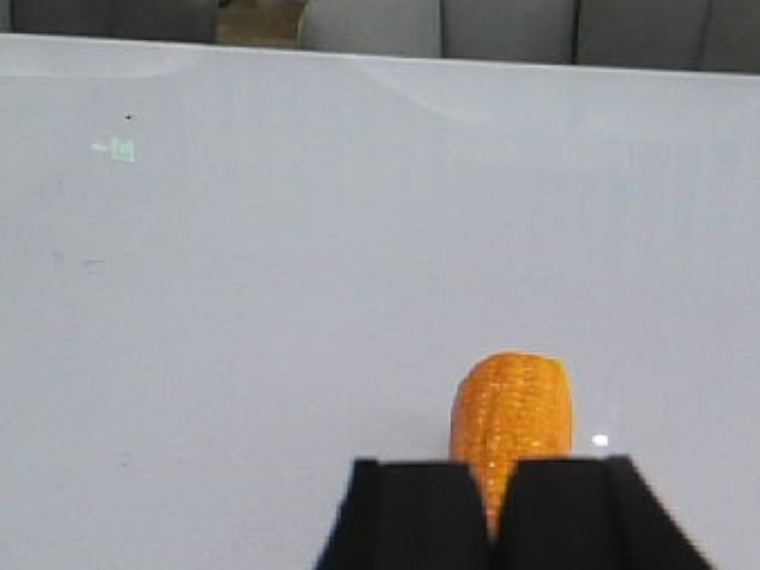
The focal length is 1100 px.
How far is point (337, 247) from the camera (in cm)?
58.2
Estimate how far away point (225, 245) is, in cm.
58.1
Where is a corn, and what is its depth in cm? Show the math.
Pixel: (514, 398)
Opposite edges: (451, 443), (570, 443)
Apparent size = 570 − 451 = 119 px
Physical size ≈ 4.0 cm
Depth = focal length × physical size / apparent size = 1100 × 4.0 / 119 = 37.0 cm
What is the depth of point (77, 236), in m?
0.583
